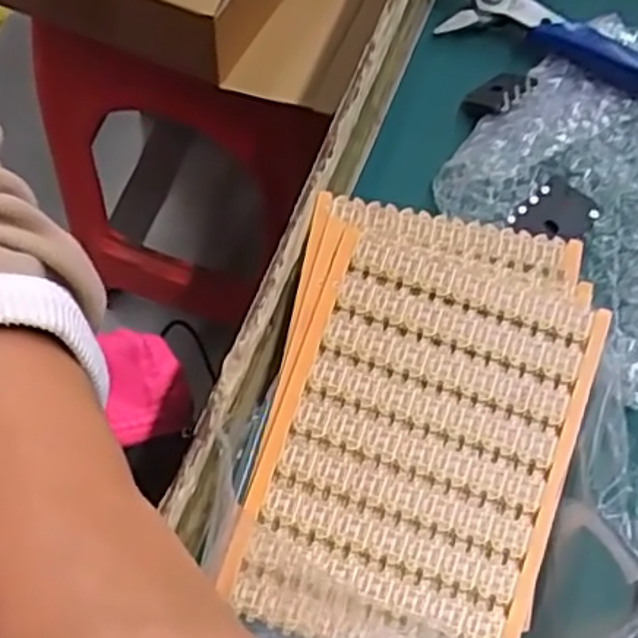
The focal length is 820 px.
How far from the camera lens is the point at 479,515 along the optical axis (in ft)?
0.781

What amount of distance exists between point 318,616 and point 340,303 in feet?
0.309

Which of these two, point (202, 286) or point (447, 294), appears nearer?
point (447, 294)

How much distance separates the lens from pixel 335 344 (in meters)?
0.253

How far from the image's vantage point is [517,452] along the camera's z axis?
0.245 meters

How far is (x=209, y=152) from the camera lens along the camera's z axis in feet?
3.602

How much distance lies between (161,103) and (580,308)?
514mm

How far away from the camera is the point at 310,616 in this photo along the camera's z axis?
225 mm

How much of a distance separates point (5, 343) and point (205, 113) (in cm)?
48.8

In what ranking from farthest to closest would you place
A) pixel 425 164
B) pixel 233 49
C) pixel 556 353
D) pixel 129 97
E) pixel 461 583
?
pixel 129 97 > pixel 233 49 > pixel 425 164 > pixel 556 353 > pixel 461 583

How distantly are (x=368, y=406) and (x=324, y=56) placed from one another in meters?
0.416

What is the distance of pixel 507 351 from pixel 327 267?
61 millimetres

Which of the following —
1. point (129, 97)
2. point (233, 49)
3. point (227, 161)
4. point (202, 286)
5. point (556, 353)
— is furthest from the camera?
point (227, 161)

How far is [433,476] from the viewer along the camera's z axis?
24.1cm

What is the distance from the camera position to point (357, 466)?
0.241 meters

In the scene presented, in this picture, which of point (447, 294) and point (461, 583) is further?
point (447, 294)

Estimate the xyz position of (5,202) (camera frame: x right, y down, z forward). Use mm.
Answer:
(-94, -35, 247)

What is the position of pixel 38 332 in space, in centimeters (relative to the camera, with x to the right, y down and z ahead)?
(-7.7, 0.4, 22.2)

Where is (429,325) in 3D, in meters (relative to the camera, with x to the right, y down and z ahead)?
(0.034, 0.003, 0.256)

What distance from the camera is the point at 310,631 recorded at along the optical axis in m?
0.224

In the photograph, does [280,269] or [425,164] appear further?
[425,164]

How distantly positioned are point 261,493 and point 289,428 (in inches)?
0.84

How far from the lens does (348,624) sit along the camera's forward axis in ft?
0.739
